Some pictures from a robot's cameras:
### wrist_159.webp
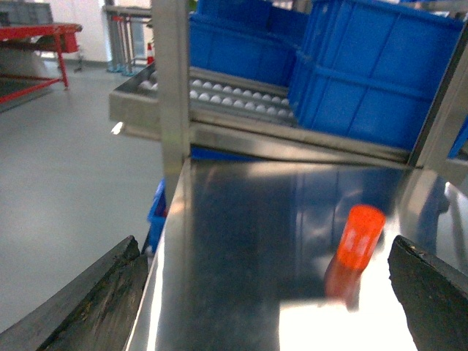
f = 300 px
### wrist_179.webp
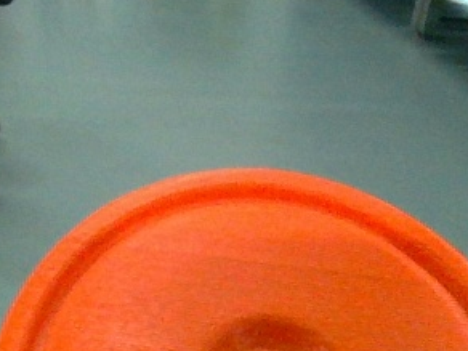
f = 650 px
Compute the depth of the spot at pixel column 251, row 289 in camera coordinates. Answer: 0.065 m
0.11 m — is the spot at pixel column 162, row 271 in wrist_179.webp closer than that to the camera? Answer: yes
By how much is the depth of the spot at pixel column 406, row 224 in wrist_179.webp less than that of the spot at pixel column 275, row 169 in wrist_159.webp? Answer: 0.617 m
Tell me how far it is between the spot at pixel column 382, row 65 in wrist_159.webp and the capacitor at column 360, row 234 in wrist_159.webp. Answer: 0.491 m
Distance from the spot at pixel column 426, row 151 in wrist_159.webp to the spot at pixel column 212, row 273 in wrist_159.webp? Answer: 0.613 m
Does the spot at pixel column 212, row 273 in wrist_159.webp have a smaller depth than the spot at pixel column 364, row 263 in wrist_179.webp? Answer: no
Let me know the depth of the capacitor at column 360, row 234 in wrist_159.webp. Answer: 0.401 m
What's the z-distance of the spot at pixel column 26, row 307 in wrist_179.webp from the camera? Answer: 0.063 m
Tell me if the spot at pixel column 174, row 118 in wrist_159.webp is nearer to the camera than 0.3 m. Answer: no
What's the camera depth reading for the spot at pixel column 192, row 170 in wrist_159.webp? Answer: 0.657 m
